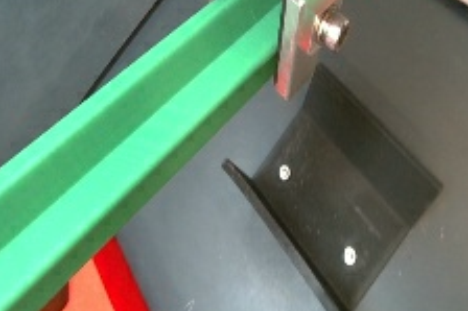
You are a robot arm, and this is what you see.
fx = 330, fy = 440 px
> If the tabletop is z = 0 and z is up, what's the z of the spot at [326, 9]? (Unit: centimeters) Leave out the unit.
19.4
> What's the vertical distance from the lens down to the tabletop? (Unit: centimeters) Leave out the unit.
30.7
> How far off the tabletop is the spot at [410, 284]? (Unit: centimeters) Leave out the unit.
0.0
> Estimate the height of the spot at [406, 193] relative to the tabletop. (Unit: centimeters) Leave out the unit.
2.2
